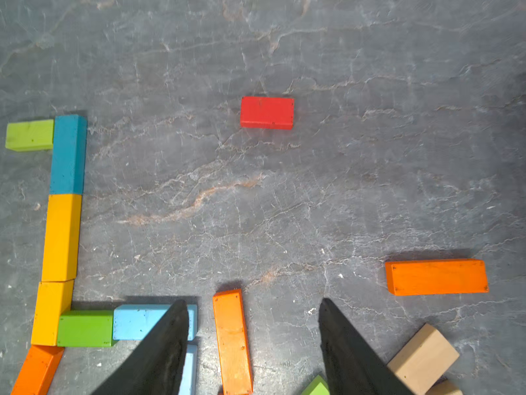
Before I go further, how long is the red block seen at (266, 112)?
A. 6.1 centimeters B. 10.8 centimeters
A. 6.1 centimeters
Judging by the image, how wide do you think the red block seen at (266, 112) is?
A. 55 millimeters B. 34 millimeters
B. 34 millimeters
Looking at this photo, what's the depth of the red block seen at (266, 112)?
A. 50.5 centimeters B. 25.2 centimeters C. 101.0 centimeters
B. 25.2 centimeters
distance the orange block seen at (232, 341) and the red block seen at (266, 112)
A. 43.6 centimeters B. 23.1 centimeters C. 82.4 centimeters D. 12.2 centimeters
B. 23.1 centimeters
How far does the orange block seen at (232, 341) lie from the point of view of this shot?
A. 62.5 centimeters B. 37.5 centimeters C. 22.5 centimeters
C. 22.5 centimeters
